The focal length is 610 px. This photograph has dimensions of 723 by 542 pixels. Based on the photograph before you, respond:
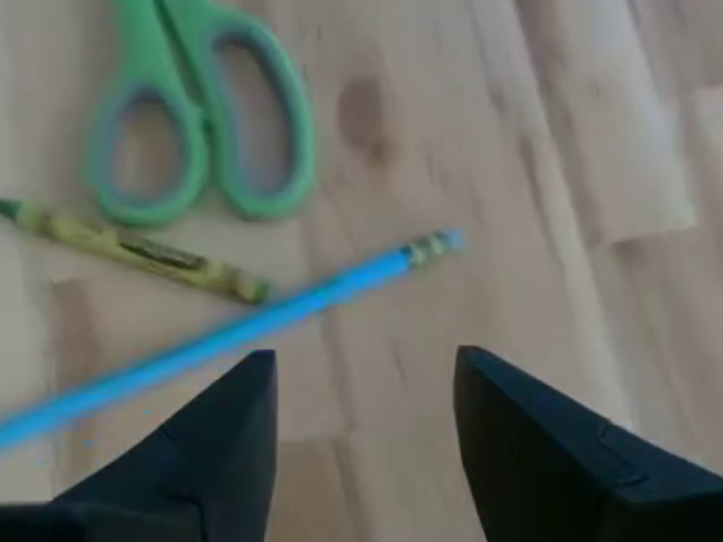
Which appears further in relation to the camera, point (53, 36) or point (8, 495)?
point (53, 36)

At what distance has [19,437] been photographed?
0.172 m

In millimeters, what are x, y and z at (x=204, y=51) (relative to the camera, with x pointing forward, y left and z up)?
(198, 52, 72)

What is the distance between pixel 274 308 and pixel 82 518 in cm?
15.6

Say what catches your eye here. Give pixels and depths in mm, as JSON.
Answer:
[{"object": "light blue pencil", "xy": [184, 359], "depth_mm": 183}, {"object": "yellow-green crayon", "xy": [129, 248], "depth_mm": 184}, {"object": "green-handled scissors", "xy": [185, 85], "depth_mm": 199}]

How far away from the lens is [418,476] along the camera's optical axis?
192 mm

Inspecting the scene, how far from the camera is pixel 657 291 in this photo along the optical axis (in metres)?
0.217

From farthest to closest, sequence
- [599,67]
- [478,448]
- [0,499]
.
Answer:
1. [599,67]
2. [0,499]
3. [478,448]

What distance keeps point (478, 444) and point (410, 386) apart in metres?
0.105

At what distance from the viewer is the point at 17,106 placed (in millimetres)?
191

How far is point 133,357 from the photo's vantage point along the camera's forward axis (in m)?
0.183

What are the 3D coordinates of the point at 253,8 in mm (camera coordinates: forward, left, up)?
(212, 38, 92)

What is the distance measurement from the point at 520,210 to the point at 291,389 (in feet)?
0.321

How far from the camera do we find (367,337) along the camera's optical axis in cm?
19.7

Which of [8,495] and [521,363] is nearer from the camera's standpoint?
[8,495]

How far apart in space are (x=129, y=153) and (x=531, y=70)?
5.67 inches

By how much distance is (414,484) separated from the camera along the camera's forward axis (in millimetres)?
191

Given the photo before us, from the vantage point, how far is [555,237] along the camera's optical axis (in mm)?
215
